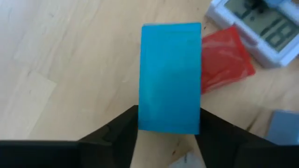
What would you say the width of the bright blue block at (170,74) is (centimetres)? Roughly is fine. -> ~3 centimetres
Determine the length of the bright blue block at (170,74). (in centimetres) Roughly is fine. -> ~6 centimetres
